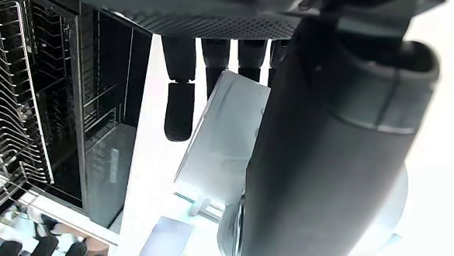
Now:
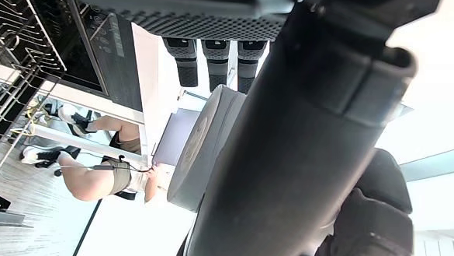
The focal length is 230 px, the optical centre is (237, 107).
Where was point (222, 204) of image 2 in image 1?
on the gripper
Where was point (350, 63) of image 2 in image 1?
on the gripper
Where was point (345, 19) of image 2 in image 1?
on the gripper
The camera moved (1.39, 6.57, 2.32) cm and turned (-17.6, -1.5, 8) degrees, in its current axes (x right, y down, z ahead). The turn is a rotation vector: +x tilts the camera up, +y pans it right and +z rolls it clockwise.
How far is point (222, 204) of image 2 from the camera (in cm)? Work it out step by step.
Same point in image 1: it moves with the camera, so can't triangulate
Estimated depth ≈ 6.0 cm
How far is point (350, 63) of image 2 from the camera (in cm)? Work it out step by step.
Same point in image 1: it moves with the camera, so can't triangulate
Estimated depth ≈ 4.1 cm
